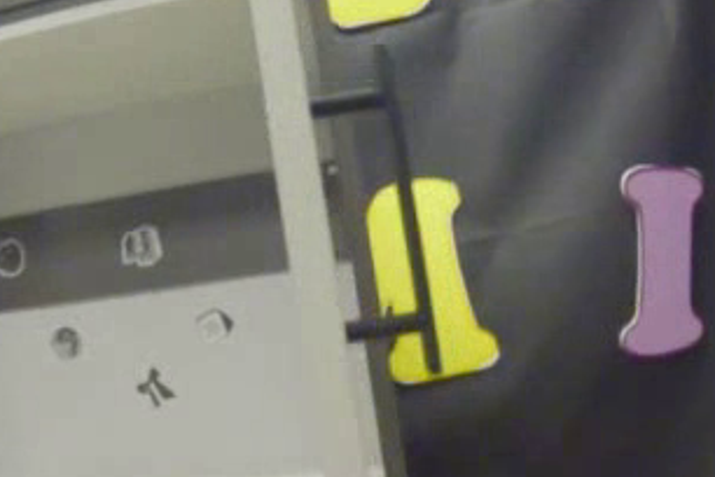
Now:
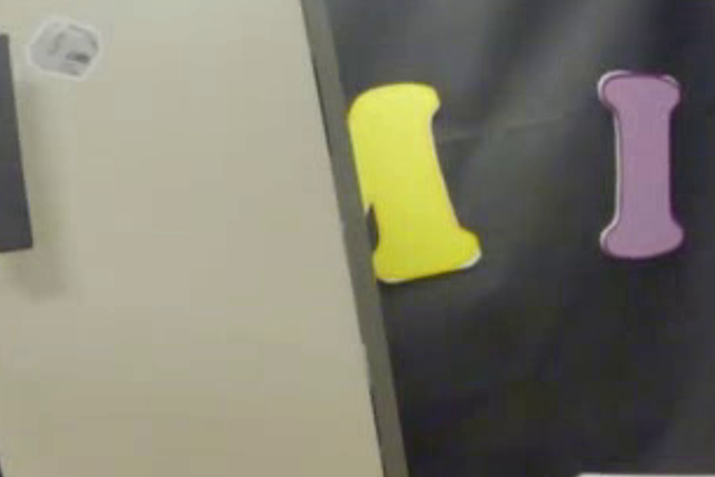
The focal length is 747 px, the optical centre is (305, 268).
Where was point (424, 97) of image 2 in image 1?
[444, 193]
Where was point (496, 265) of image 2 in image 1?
[514, 366]
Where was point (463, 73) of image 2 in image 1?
[485, 168]
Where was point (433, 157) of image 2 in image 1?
[452, 256]
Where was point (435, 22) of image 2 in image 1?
[457, 114]
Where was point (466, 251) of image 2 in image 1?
[484, 352]
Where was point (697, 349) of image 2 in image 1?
[713, 442]
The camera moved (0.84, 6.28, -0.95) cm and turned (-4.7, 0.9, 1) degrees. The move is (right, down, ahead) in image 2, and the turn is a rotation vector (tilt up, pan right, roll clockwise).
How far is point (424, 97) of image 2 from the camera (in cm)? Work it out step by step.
Match in image 1: (444, 193)
Lens distortion: too large to triangulate
Estimated depth ≈ 101.2 cm
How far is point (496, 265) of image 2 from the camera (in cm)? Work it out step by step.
Match in image 1: (514, 366)
Lens distortion: too large to triangulate
Estimated depth ≈ 100.6 cm
